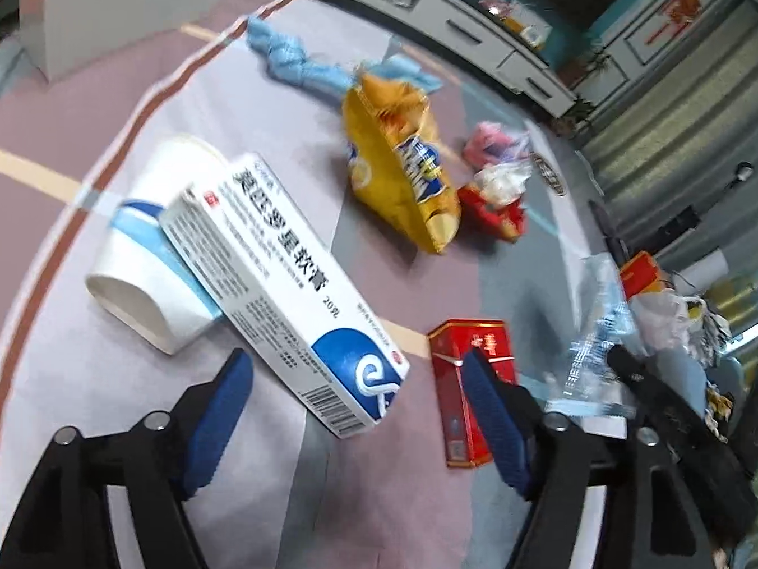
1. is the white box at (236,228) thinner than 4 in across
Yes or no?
Yes
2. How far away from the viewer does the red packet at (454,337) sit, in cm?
Its depth is about 19.4 cm.
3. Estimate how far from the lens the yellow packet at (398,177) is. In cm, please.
The camera is 19.8 cm from the yellow packet at (398,177).
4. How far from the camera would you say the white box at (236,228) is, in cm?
The depth is 12.1 cm.
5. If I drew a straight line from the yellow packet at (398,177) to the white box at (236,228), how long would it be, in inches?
Approximately 4.3 in.
